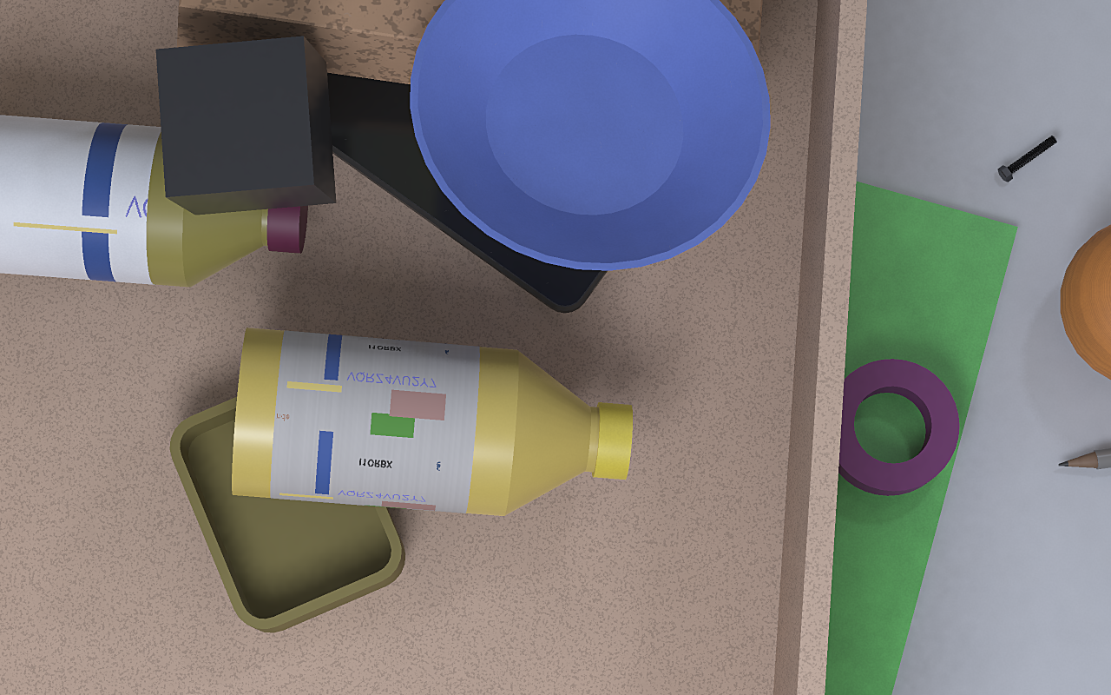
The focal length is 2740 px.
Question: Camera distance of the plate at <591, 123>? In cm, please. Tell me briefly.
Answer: The plate at <591, 123> sits about 106.9 centimeters away.

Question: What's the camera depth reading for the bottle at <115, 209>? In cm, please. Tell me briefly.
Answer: About 109.2 centimeters.

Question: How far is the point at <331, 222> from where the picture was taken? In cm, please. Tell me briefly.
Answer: 115.6 centimeters or so.

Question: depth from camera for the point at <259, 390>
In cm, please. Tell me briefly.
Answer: 105.1 centimeters, roughly.

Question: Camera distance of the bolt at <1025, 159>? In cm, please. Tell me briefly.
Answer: It's roughly 116.1 centimeters from the lens.

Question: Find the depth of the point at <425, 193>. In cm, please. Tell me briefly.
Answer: 115.0 centimeters.

